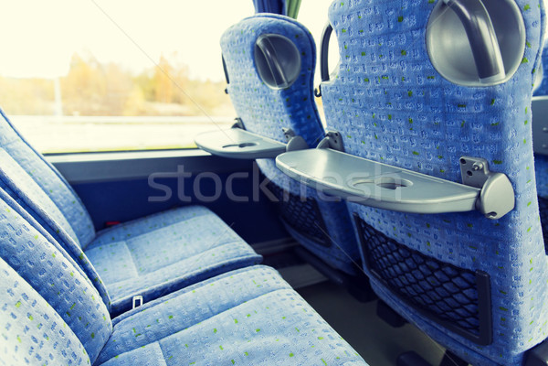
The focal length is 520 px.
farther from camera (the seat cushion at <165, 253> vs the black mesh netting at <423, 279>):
The seat cushion
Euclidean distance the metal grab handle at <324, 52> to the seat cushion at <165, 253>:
0.62 meters
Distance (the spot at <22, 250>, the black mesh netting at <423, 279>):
0.71 meters
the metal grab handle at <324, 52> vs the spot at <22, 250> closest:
The spot at <22, 250>
